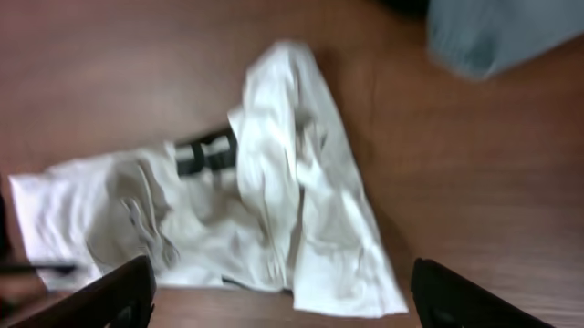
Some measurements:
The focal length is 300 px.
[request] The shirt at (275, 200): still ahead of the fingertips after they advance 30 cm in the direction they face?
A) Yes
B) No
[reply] B)
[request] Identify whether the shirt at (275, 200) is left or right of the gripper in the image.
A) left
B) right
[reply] A)
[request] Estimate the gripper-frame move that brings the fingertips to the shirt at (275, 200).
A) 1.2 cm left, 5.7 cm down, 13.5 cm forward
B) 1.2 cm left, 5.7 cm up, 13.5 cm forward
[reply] A)
